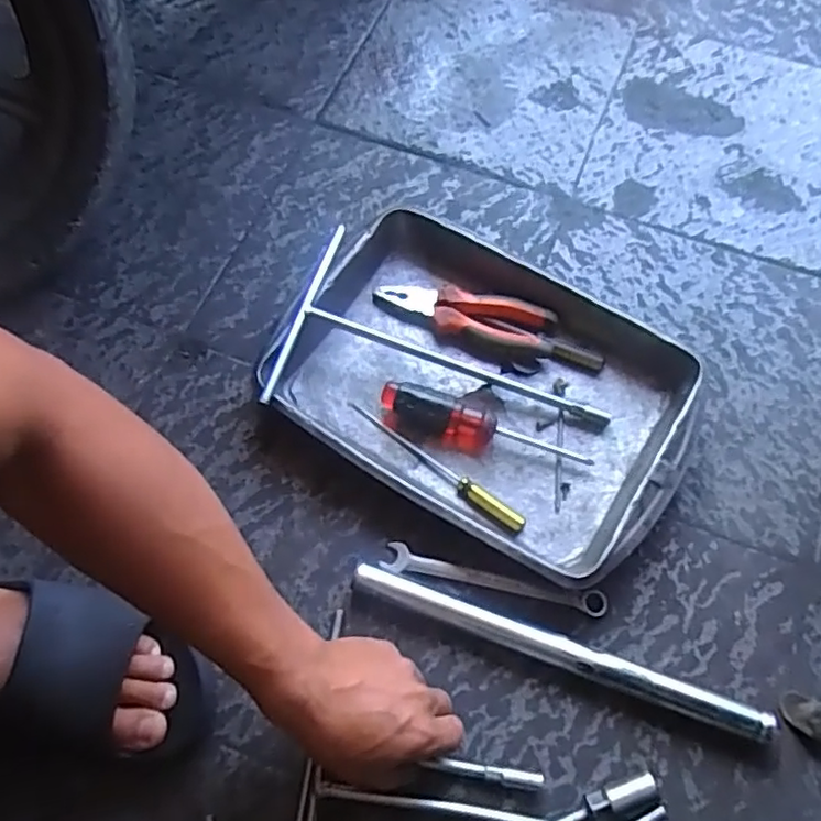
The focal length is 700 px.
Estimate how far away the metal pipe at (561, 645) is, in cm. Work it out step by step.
Edge pixels: (353, 575), (774, 733)
Actual size across the view: about 35.2 cm
Size in the image = sqrt((774 - 353)^2 + (733 - 575)^2) = 450 px
Distance = focal length * actual size / size in the image = 700 * 35.2 / 450 = 54.8 cm
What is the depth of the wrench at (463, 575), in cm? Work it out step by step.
Edge pixels: (394, 556), (608, 609)
Actual size across the view: about 18.1 cm
Size in the image = sqrt((608 - 394)^2 + (609 - 556)^2) = 220 px
Distance = focal length * actual size / size in the image = 700 * 18.1 / 220 = 57.6 cm
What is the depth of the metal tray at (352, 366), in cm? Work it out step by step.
Edge pixels: (304, 288), (674, 499)
Actual size across the view: about 38.2 cm
Size in the image = sqrt((674 - 304)^2 + (499 - 288)^2) = 426 px
Distance = focal length * actual size / size in the image = 700 * 38.2 / 426 = 62.8 cm
